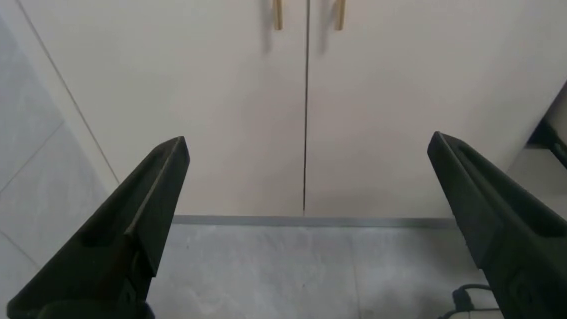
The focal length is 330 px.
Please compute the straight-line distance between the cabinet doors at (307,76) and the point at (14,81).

Just about 42.0 centimetres.

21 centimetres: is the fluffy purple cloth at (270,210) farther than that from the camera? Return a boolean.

I don't see a fluffy purple cloth.

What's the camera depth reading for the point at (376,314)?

68.0 centimetres or so.

